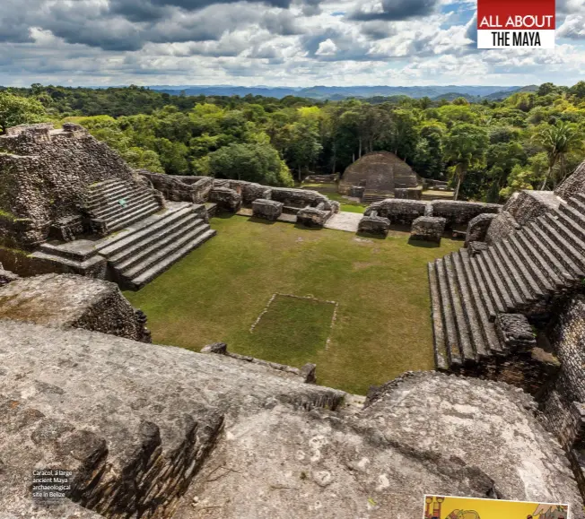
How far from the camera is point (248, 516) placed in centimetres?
331

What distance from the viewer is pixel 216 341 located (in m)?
9.34

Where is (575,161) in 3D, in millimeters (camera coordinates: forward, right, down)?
(26266, 20505, -7084)

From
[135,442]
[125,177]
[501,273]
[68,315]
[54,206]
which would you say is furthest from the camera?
[125,177]

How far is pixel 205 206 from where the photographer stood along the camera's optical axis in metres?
16.8

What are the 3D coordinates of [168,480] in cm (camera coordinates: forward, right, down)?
(340, -117, 207)

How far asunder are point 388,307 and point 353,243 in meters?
4.86

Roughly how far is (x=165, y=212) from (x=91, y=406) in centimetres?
1235

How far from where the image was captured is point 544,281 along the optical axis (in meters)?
8.89

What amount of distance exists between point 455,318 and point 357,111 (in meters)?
44.3

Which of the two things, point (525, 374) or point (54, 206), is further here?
point (54, 206)

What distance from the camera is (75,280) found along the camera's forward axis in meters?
8.39

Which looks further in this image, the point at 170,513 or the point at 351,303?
the point at 351,303

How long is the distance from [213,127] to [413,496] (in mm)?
44612

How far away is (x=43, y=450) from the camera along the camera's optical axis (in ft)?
10.2

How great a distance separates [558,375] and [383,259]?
699 centimetres

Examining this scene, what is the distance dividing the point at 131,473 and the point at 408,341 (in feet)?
25.7

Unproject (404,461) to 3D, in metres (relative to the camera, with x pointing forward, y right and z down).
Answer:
(4.00, 1.23, 2.22)

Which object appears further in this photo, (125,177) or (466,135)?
(466,135)

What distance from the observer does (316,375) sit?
838 cm

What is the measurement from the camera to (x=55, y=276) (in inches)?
338

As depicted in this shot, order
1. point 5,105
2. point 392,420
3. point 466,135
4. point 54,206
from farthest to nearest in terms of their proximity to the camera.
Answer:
1. point 466,135
2. point 5,105
3. point 54,206
4. point 392,420

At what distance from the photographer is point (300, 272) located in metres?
12.9
